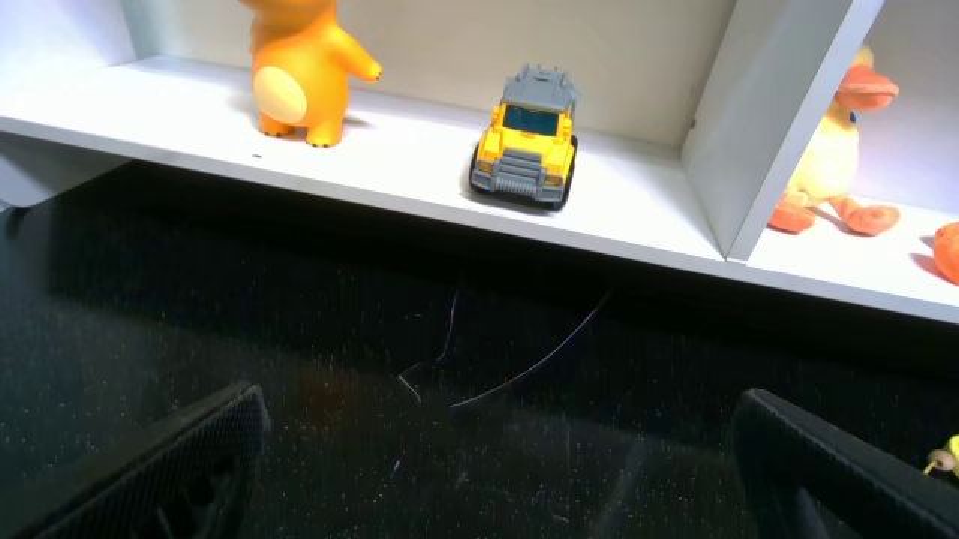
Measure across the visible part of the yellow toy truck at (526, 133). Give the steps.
Physical size ≈ 5.4 cm
Edges: (492, 125), (578, 145)
Apparent size = √((578 - 492)² + (145 - 125)²) = 88 px
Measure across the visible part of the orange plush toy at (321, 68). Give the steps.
Physical size ≈ 7.8 cm
Edges: (254, 78), (373, 61)
Apparent size = √((373 - 254)² + (78 - 61)²) = 120 px
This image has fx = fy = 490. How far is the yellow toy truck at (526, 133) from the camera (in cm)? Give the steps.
Distance from the camera = focal length · physical size / apparent size = 490 · 5.4 / 88 = 30.1 cm
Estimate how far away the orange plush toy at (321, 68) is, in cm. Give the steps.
Distance from the camera = focal length · physical size / apparent size = 490 · 7.8 / 120 = 31.9 cm
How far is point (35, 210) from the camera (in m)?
0.413
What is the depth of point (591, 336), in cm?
36.1
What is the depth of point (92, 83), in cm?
40.1
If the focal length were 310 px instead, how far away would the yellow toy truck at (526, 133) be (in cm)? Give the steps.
Distance from the camera = focal length · physical size / apparent size = 310 · 5.4 / 88 = 19.0 cm
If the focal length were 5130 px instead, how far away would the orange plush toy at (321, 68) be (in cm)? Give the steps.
Distance from the camera = focal length · physical size / apparent size = 5130 · 7.8 / 120 = 333.4 cm
